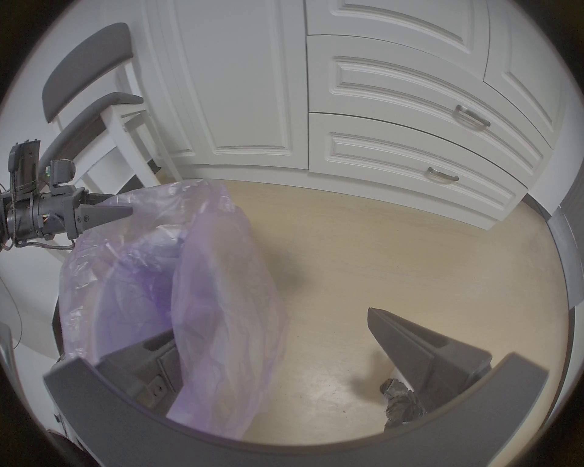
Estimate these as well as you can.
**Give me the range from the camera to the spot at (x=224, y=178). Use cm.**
I'd estimate 62.1 cm.

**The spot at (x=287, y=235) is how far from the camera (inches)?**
17.6 in from the camera.

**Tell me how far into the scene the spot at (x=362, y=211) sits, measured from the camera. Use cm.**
Maybe 47.7 cm.

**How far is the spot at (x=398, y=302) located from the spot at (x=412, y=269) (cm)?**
Straight line: 10.4 cm.

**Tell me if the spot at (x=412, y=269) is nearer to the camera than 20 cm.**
No

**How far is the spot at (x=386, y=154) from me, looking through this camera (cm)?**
About 35.0 cm.

